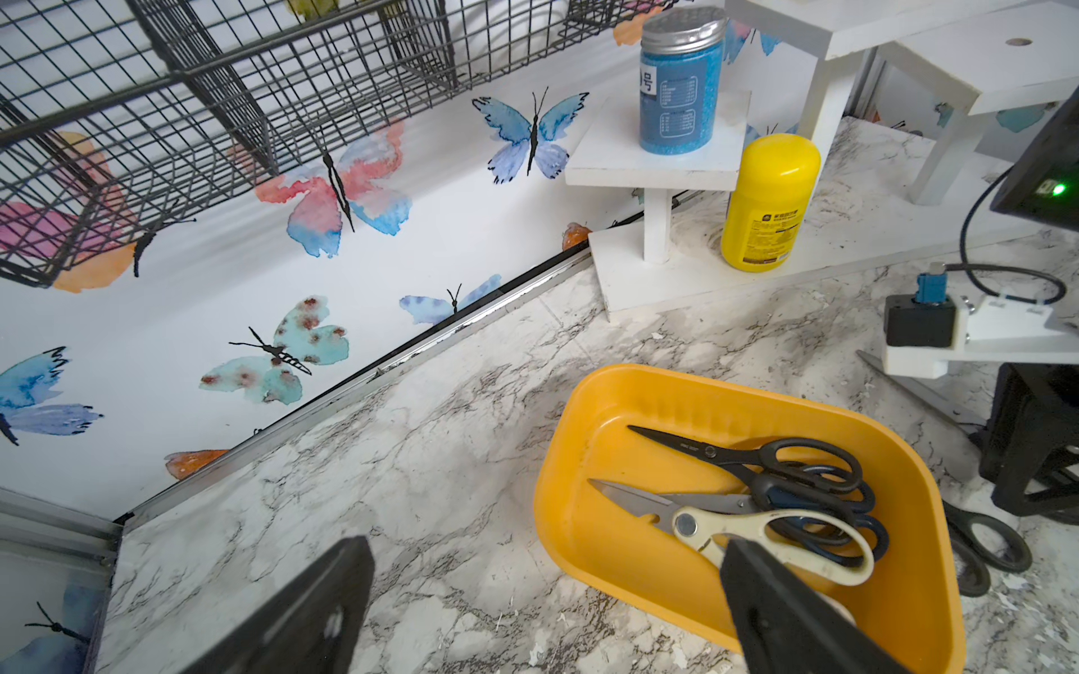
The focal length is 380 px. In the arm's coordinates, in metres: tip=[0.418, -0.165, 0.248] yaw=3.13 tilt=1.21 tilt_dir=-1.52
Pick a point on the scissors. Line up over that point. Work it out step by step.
Scissors: at (691, 523)
Where the gripper would land: (604, 655)
Error right in the picture: about 0.076 m
Error up in the picture: about 0.074 m
Picture right, in the arm's axes = (cos(yaw), sin(yaw)) = (cos(3.13), sin(3.13)) = (-1.000, 0.012)
Picture up, in the arm's axes = (-sin(yaw), cos(yaw)) = (-0.012, -1.000)
Move = error right * picture right + error up * picture up = 0.076 * (-1.000, 0.012) + 0.074 * (-0.012, -1.000) = (-0.077, -0.073) m
Goal = tip + move = (0.418, -0.165) + (-0.077, -0.073) = (0.341, -0.238) m
Length of the move = sqrt((-0.077)^2 + (-0.073)^2) = 0.106 m
Lined up before the move (within 0.02 m)? 0.106 >= 0.02, so no
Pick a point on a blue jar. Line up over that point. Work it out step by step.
Blue jar: at (683, 33)
Where the gripper would land: (604, 655)
Error right in the picture: about 0.108 m
Error up in the picture: about 0.318 m
Picture right, in the arm's axes = (cos(yaw), sin(yaw)) = (cos(3.13), sin(3.13)) = (-1.000, 0.012)
Picture up, in the arm's axes = (-sin(yaw), cos(yaw)) = (-0.012, -1.000)
Move = error right * picture right + error up * picture up = 0.108 * (-1.000, 0.012) + 0.318 * (-0.012, -1.000) = (-0.112, -0.317) m
Goal = tip + move = (0.418, -0.165) + (-0.112, -0.317) = (0.306, -0.482) m
Length of the move = sqrt((-0.112)^2 + (-0.317)^2) = 0.336 m
Lined up before the move (within 0.02 m)? 0.336 >= 0.02, so no
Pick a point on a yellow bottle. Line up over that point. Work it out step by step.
Yellow bottle: at (781, 158)
Where the gripper would land: (604, 655)
Error right in the picture: about 0.211 m
Error up in the picture: about 0.332 m
Picture right, in the arm's axes = (cos(yaw), sin(yaw)) = (cos(3.13), sin(3.13)) = (-1.000, 0.012)
Picture up, in the arm's axes = (-sin(yaw), cos(yaw)) = (-0.012, -1.000)
Move = error right * picture right + error up * picture up = 0.211 * (-1.000, 0.012) + 0.332 * (-0.012, -1.000) = (-0.215, -0.329) m
Goal = tip + move = (0.418, -0.165) + (-0.215, -0.329) = (0.203, -0.494) m
Length of the move = sqrt((-0.215)^2 + (-0.329)^2) = 0.393 m
Lined up before the move (within 0.02 m)? 0.393 >= 0.02, so no
